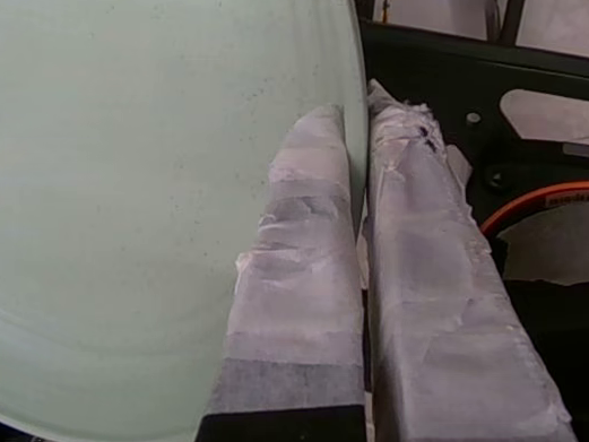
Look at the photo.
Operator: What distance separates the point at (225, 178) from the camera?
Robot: Looks like 172mm.
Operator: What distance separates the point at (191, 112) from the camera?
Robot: Looks like 167mm.
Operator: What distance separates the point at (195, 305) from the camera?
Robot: Looks like 194mm.
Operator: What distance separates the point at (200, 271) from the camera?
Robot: Looks like 190mm.
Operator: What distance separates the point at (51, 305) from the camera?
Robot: Looks like 217mm.
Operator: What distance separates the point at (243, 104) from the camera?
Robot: Looks like 158mm.
